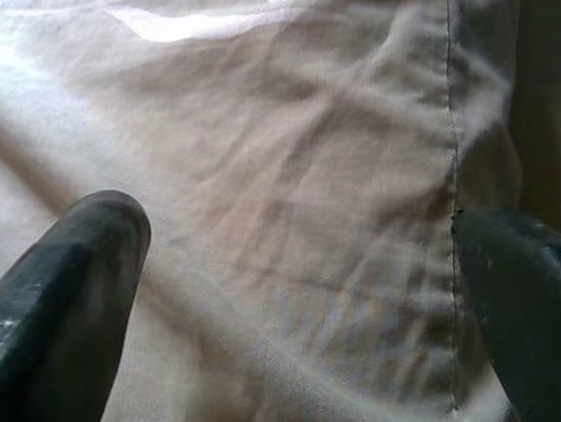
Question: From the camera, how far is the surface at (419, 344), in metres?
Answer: About 0.125 metres from the camera.

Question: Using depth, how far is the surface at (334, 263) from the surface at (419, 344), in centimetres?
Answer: About 3.2 centimetres.

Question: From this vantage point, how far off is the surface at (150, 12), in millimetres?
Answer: Close to 186 millimetres.

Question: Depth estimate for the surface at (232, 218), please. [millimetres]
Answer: Somewhere near 140 millimetres.

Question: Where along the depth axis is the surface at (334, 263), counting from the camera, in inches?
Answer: The depth is 5.1 inches.

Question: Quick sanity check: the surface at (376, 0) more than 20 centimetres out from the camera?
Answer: Nope

